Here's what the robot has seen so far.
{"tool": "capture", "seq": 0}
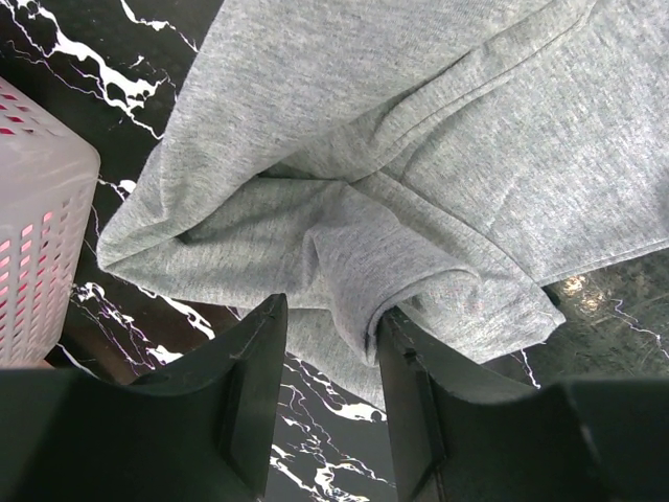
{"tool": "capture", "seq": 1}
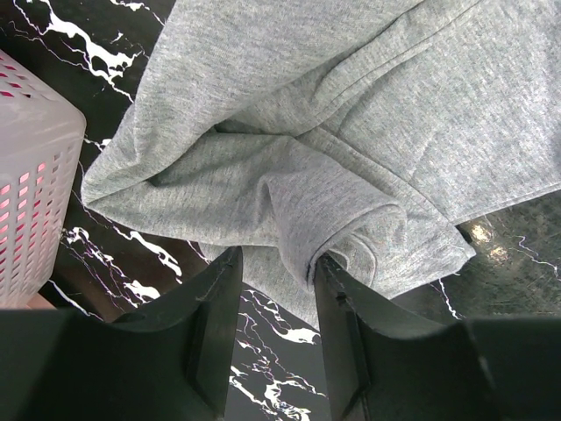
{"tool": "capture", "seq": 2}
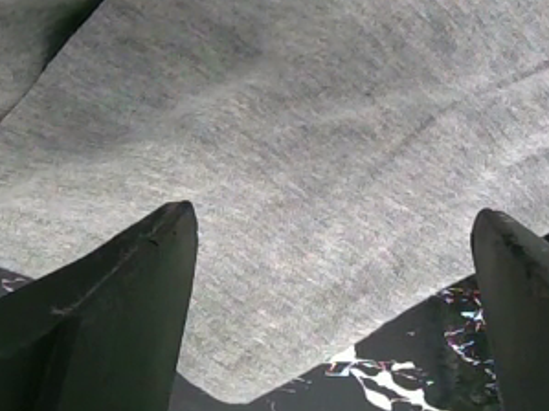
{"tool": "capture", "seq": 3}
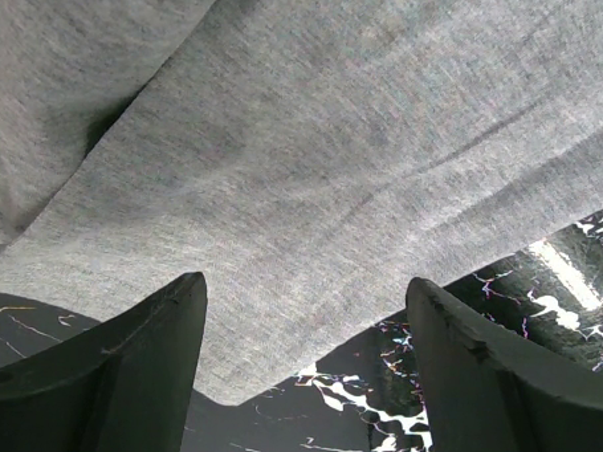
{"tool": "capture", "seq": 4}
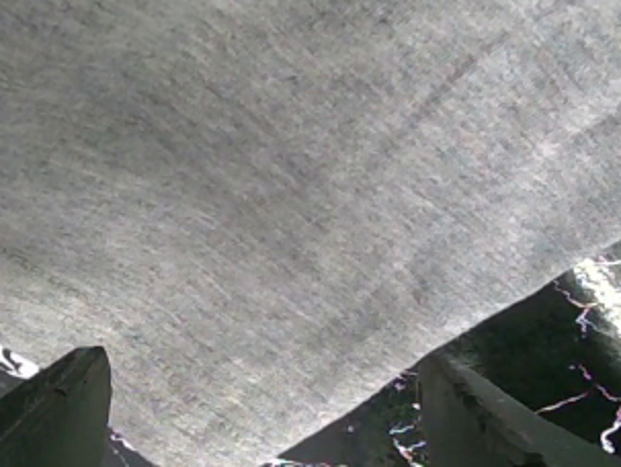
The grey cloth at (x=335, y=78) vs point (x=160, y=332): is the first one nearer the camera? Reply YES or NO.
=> YES
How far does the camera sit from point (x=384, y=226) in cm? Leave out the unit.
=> 16.4
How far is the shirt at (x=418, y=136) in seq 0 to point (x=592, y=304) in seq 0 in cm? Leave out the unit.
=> 10.6
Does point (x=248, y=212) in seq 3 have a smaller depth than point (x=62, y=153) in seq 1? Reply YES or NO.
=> YES
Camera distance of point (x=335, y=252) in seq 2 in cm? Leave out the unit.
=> 20.5
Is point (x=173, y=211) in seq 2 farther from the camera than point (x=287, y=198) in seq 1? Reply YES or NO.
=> NO
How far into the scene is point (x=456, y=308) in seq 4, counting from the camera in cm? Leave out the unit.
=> 17.9
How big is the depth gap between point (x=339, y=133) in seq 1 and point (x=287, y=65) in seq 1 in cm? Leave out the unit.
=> 5.4
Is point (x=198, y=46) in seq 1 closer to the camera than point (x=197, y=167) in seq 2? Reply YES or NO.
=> YES
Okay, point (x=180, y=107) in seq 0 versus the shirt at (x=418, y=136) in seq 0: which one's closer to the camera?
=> point (x=180, y=107) in seq 0
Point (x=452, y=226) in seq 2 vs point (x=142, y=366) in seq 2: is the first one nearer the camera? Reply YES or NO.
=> NO
